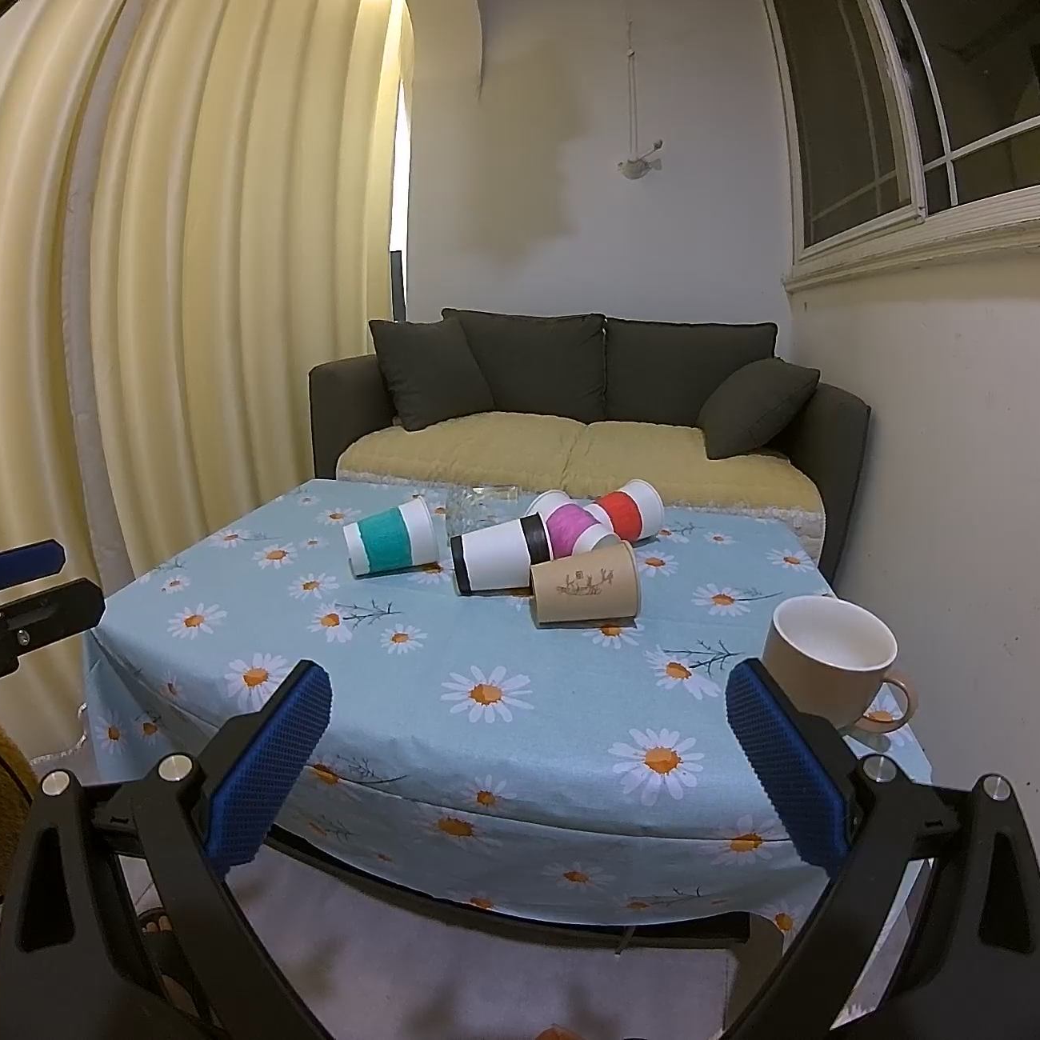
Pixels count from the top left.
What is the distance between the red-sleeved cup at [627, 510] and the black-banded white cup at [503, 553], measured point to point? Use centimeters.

17.7 cm

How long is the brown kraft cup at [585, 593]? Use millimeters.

90 mm

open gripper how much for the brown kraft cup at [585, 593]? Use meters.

0.058 m

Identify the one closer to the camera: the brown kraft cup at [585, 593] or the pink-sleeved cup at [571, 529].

The brown kraft cup

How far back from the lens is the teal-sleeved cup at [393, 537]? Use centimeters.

49.4 cm

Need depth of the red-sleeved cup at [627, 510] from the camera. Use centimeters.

56.1 cm

